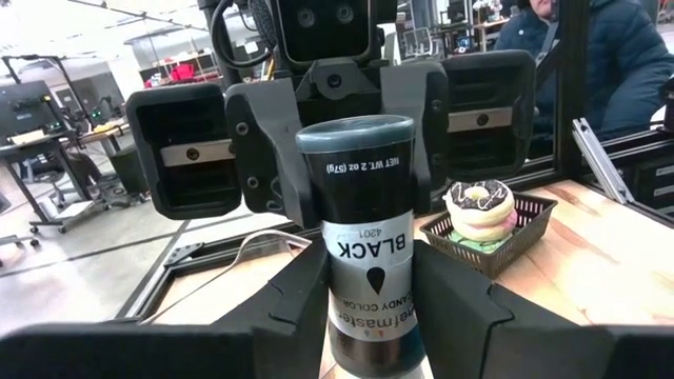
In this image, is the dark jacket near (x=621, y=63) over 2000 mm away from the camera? Nope
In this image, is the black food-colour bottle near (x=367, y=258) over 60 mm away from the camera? Yep
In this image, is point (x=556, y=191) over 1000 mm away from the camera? Nope
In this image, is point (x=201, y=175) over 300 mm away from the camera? Nope
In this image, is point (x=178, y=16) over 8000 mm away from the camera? Nope
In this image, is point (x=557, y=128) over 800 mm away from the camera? Nope
